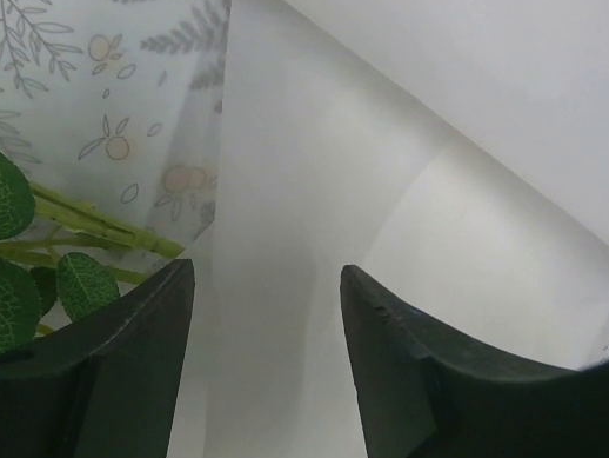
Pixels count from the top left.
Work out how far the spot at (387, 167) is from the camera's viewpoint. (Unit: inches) About 8 in.
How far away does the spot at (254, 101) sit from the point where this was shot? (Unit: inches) Looks like 7 in.
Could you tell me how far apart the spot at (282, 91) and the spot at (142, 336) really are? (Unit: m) I get 0.11 m.
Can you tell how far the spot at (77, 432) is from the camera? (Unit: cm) The depth is 6 cm.
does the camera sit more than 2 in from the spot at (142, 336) yes
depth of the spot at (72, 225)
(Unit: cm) Roughly 14 cm.
